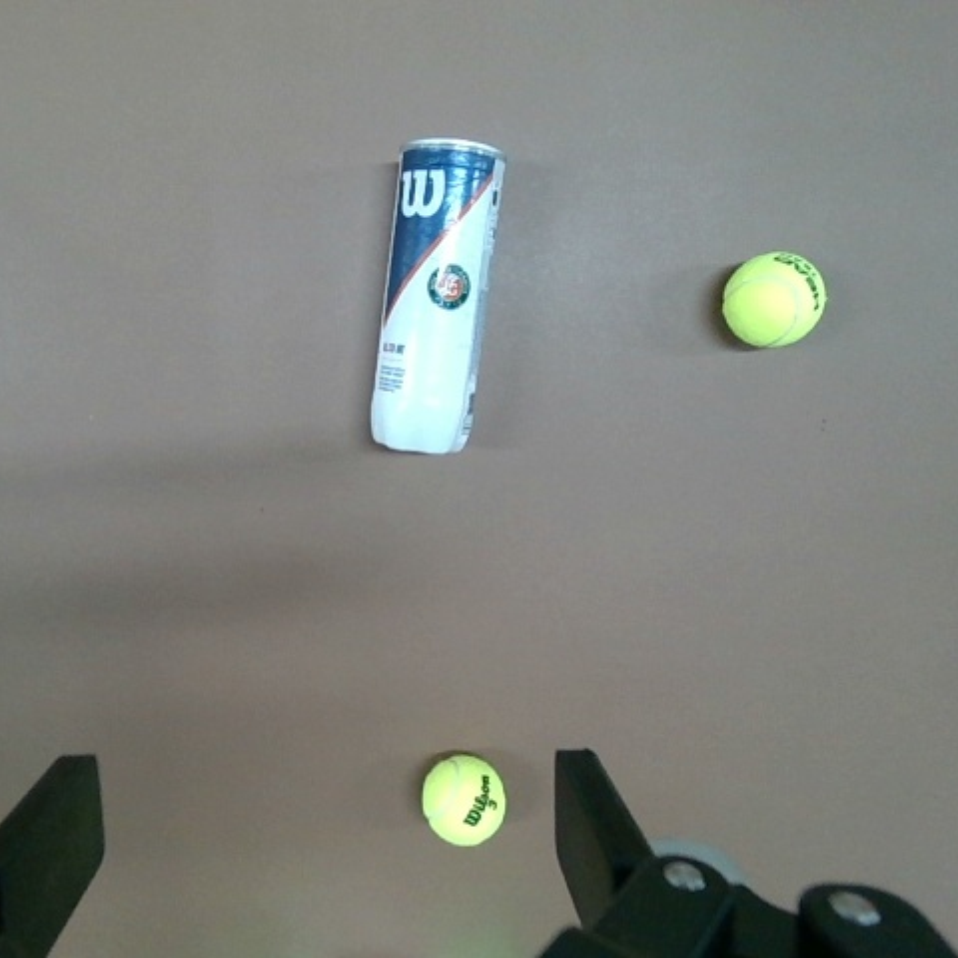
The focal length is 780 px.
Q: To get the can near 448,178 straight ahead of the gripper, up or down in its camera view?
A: up
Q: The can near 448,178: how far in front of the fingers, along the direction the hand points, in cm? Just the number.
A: 38.1
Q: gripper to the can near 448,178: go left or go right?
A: right
